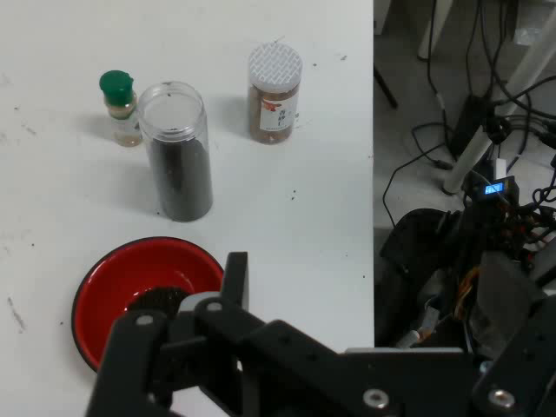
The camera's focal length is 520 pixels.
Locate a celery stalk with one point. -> The camera can't see the celery stalk from here.
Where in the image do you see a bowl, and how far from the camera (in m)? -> (142,294), 0.58 meters
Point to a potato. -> No potato in view, so I can't say.
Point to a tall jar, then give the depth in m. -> (175,152), 0.51 meters
